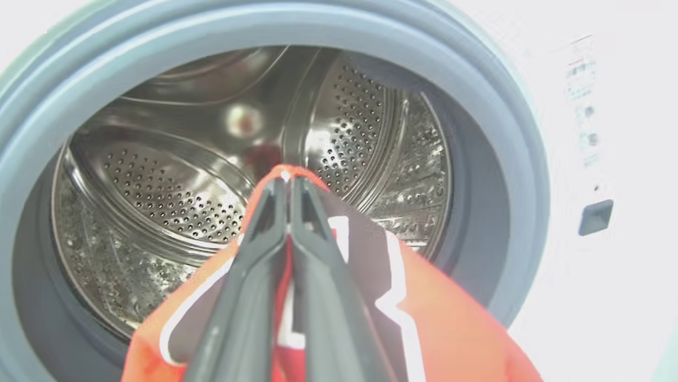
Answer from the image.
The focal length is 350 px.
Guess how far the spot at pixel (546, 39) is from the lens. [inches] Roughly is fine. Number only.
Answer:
7
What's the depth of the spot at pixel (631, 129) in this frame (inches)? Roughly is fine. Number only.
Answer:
8
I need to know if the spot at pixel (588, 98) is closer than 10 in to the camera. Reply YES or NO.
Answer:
YES
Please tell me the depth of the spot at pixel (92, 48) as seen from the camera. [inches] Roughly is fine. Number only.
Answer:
5
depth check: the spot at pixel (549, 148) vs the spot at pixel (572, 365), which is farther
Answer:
spot at pixel (572, 365)
